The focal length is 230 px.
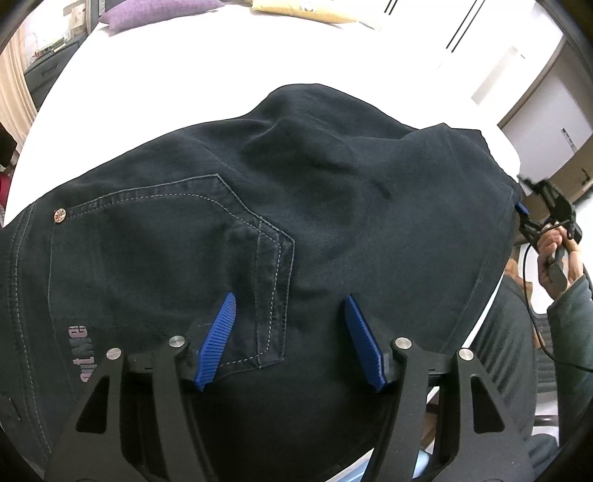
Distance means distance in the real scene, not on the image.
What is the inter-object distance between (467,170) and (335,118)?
0.437 ft

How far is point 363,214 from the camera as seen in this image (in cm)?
13.1

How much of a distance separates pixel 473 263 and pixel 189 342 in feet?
0.612

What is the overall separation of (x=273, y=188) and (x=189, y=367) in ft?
0.339

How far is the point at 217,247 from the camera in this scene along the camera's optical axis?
12.0 centimetres

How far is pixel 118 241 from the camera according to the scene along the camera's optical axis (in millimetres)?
109

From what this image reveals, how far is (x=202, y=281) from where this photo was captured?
11.5 centimetres

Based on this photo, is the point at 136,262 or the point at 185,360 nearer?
the point at 185,360

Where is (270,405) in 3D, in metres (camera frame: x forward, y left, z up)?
(0.097, 0.012, -0.085)

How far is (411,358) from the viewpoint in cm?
6.3

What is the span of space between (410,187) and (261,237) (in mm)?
109

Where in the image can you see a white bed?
[185, 74]

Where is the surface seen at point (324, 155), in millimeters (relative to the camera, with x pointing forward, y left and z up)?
(131, -18, 53)

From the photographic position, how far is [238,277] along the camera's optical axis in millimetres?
118

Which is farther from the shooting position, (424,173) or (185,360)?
(424,173)

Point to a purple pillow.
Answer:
[155,13]

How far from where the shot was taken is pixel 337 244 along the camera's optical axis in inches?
4.85

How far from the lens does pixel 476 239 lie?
0.461 feet

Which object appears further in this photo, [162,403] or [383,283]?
[383,283]
